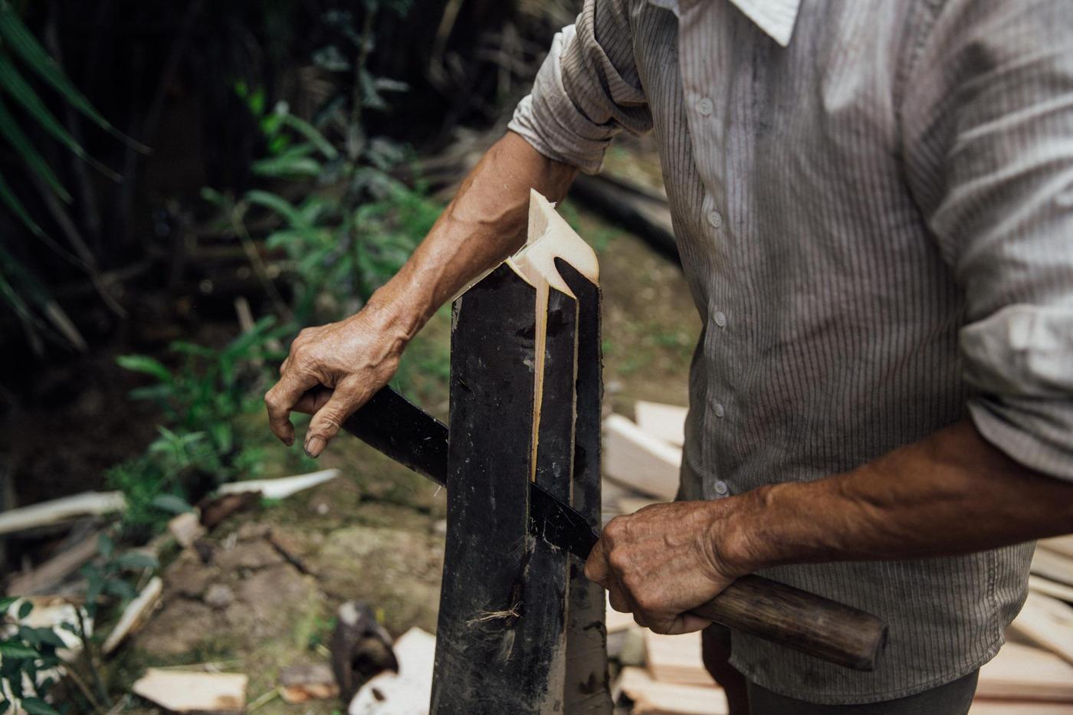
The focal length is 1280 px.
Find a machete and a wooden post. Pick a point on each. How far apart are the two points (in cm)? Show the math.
Machete: pixel (579, 538), depth ≈ 109.5 cm
Wooden post: pixel (491, 468), depth ≈ 107.7 cm
Difference in the image plane ≈ 9.6 cm
Depth difference = 109.5 − 107.7 = 1.8 cm
Distance = √(difference in the image plane² + depth difference²) = √(9.6² + 1.8²) = 9.8 cm
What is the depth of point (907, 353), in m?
1.003
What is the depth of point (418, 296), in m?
1.244
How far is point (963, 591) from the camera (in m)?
1.085
